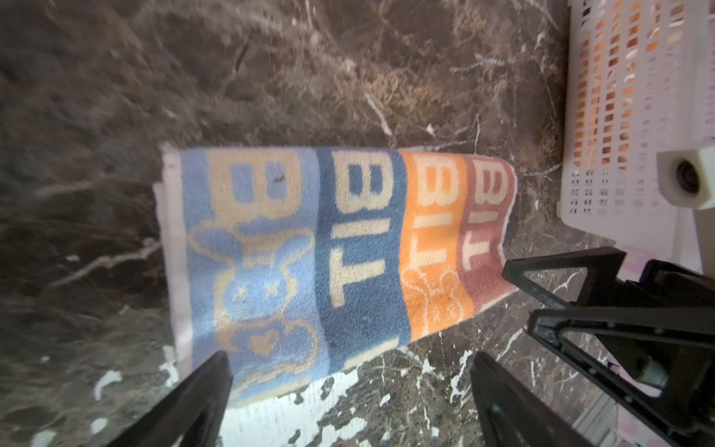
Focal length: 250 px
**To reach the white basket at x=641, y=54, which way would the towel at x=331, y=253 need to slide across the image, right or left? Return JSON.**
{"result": "right"}

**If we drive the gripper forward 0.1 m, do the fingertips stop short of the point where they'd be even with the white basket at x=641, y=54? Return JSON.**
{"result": true}

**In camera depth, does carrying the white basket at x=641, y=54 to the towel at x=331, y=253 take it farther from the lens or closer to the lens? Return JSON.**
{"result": "closer"}

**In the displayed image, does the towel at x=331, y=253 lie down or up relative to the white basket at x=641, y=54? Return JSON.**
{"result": "down"}

